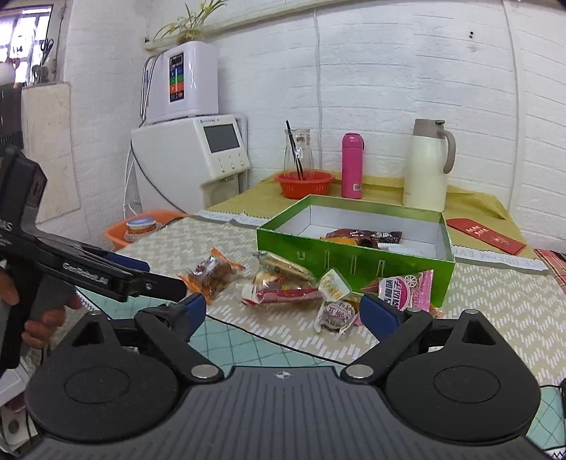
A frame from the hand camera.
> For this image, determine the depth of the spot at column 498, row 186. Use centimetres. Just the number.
62.2
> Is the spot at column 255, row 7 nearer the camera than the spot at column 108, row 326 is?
no
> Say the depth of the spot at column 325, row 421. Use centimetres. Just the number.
4.1
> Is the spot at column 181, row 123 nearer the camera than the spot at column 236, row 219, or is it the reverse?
spot at column 236, row 219
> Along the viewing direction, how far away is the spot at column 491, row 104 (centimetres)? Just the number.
54.7
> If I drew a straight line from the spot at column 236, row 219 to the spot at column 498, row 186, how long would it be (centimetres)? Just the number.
79.7
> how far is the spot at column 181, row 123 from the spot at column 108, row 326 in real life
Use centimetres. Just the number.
86.6
